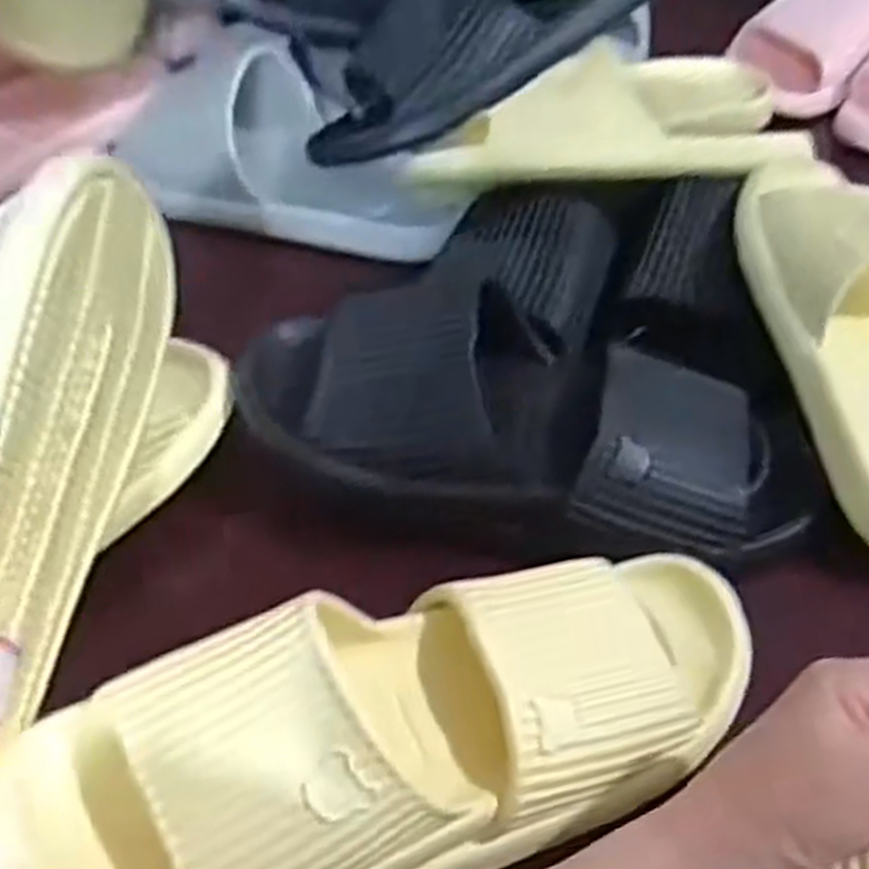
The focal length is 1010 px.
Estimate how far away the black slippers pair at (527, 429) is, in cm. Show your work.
Opposite edges: (272, 328), (792, 544)
Physical size ≈ 27.9 cm
Size in pixels = √((792 − 272)² + (544 − 328)²) = 563 px
Distance = focal length × physical size / size in pixels = 1010 × 27.9 / 563 = 50.1 cm
